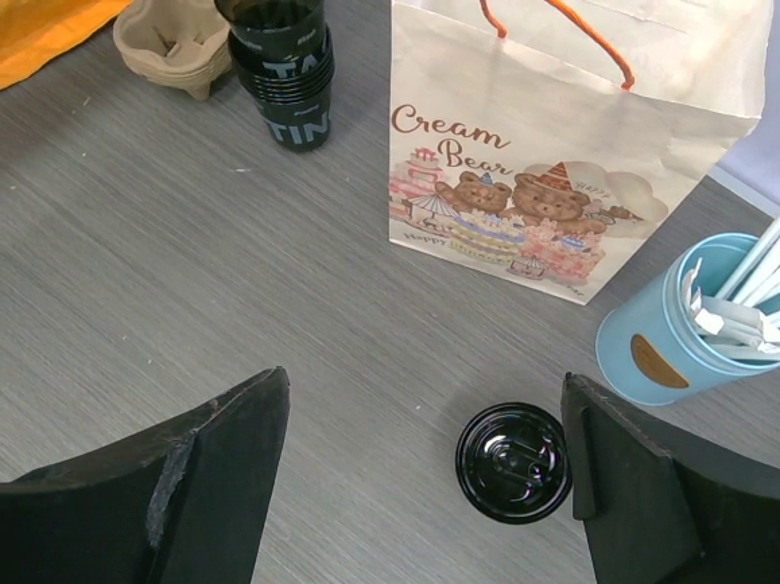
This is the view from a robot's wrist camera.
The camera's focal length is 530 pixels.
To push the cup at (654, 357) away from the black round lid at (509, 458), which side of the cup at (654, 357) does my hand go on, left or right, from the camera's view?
left

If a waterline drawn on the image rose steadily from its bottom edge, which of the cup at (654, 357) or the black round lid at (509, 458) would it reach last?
the cup

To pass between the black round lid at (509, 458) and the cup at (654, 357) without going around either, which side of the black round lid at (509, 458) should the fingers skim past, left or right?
right

